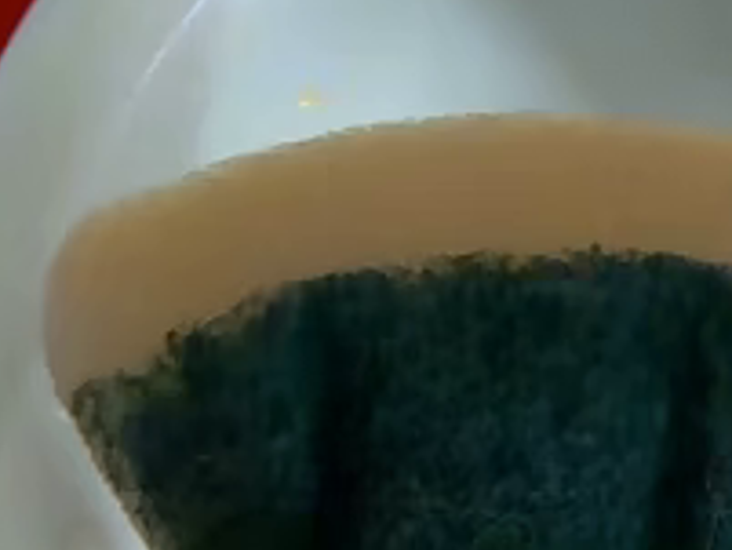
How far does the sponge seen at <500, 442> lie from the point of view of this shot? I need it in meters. 0.073m
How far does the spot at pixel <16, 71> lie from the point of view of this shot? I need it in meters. 0.135m
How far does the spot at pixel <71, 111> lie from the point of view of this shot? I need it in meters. 0.140m
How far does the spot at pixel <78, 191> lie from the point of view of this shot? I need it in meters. 0.143m
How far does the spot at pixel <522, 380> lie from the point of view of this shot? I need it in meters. 0.072m
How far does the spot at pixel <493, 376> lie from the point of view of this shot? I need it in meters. 0.072m
